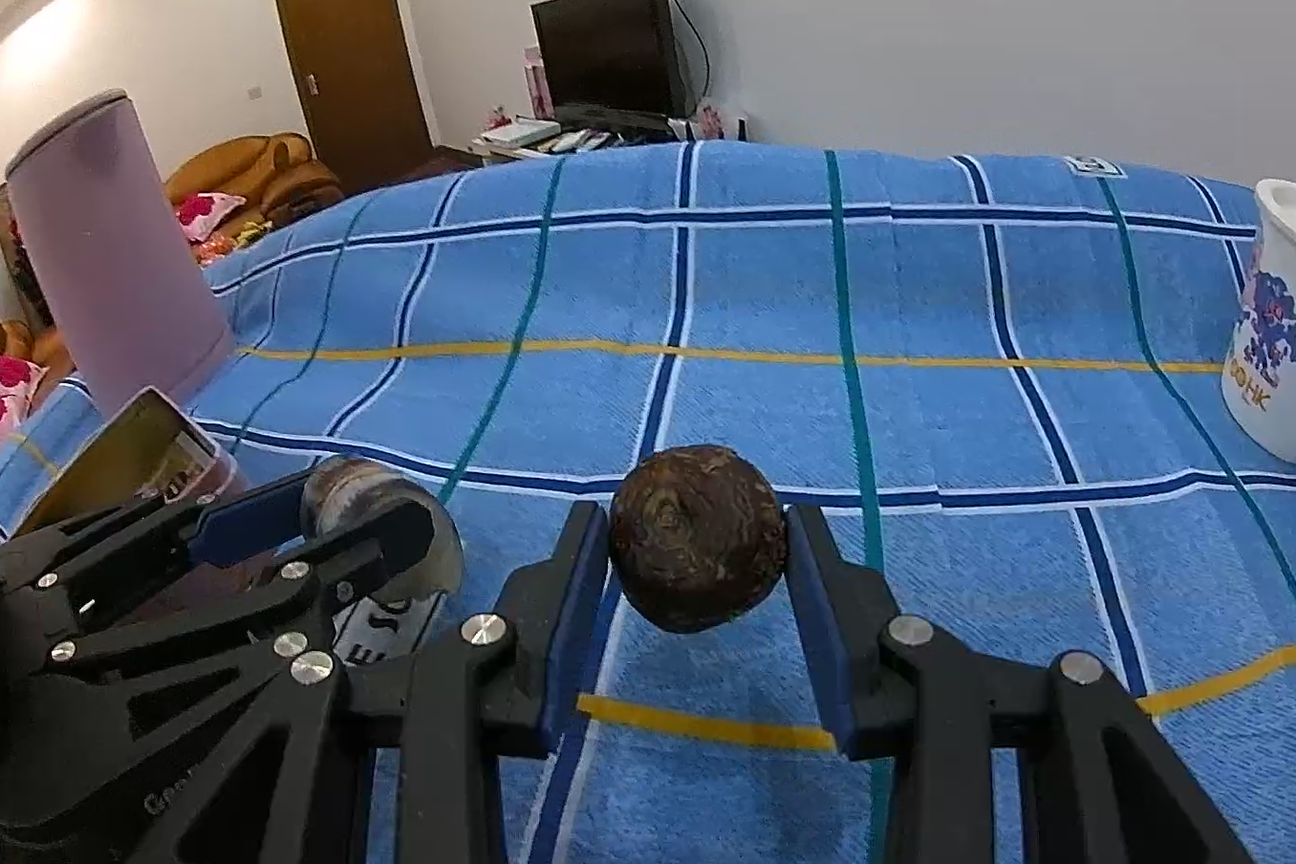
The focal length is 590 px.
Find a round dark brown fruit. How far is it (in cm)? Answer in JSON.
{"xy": [697, 529], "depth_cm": 11.3}
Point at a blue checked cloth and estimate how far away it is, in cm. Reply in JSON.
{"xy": [888, 332], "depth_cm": 25.3}
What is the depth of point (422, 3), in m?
3.019
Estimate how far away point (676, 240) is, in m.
0.290
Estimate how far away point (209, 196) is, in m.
2.471
